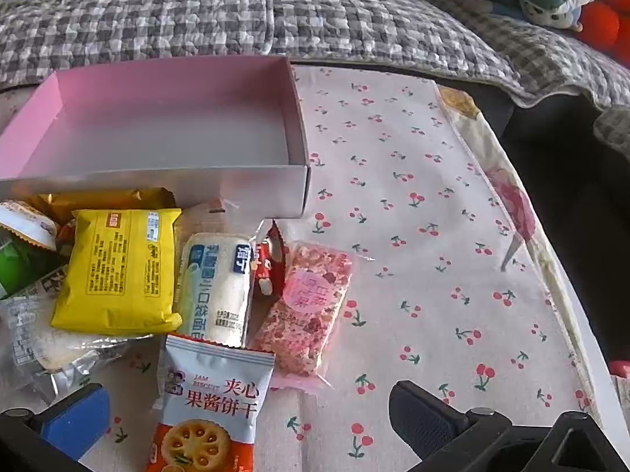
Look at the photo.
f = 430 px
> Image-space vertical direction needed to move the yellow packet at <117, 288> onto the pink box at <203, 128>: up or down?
Up.
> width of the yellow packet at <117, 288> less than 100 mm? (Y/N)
Y.
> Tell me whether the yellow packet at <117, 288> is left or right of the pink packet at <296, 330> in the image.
Left.
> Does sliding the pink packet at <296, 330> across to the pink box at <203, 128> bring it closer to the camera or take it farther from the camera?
Farther.
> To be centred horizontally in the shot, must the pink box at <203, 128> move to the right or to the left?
Right.
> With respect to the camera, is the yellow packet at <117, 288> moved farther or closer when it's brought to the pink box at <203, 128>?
Farther.
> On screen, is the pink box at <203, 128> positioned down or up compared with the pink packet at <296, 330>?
Up.
